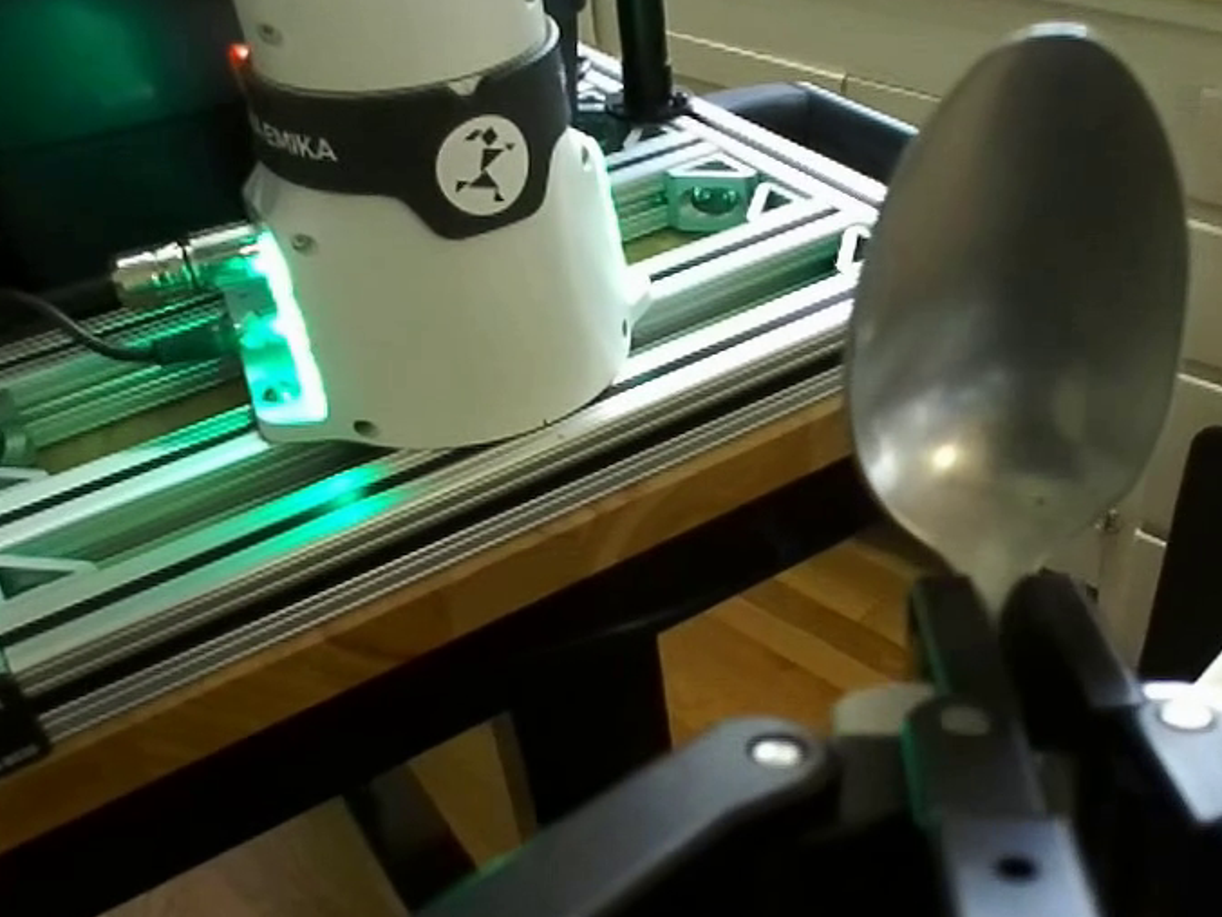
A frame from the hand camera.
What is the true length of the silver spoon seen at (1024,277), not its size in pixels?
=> 6.6 cm.
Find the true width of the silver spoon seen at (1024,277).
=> 4.1 cm.
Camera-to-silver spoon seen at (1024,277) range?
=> 16.5 cm.
